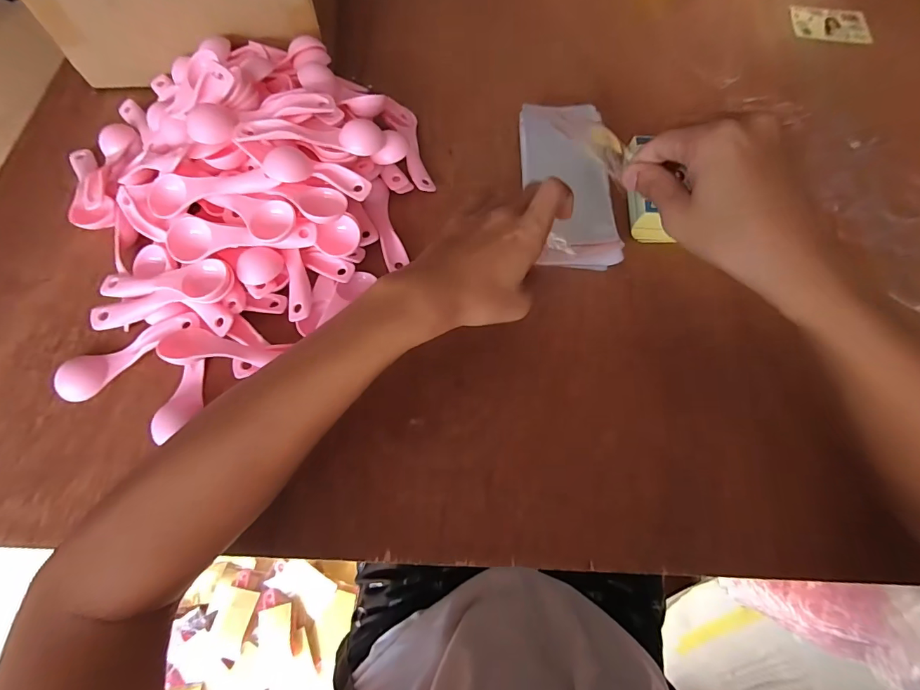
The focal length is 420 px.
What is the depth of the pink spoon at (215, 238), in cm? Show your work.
Edge pixels: (166, 239), (316, 239)
Actual span across the view ≈ 11.6 cm
Span in pixels = 316 - 166 = 150 px
Distance = focal length * actual span / span in pixels = 420 * 11.6 / 150 = 32.5 cm
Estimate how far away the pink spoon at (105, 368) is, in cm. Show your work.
Edge pixels: (55, 392), (199, 319)
Actual span across the view ≈ 12.3 cm
Span in pixels = sqrt((199 - 55)^2 + (392 - 319)^2) = 161 px
Distance = focal length * actual span / span in pixels = 420 * 12.3 / 161 = 32.1 cm
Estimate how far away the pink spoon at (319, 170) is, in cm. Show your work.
Edge pixels: (263, 159), (371, 186)
Actual span across the view ≈ 8.8 cm
Span in pixels = sqrt((371 - 263)^2 + (186 - 159)^2) = 111 px
Distance = focal length * actual span / span in pixels = 420 * 8.8 / 111 = 33.3 cm
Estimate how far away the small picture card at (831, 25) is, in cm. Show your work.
Edge pixels: (790, 21), (869, 28)
Actual span across the view ≈ 9.8 cm
Span in pixels = sqrt((869 - 790)^2 + (28 - 21)^2) = 79 px
Distance = focal length * actual span / span in pixels = 420 * 9.8 / 79 = 52.1 cm
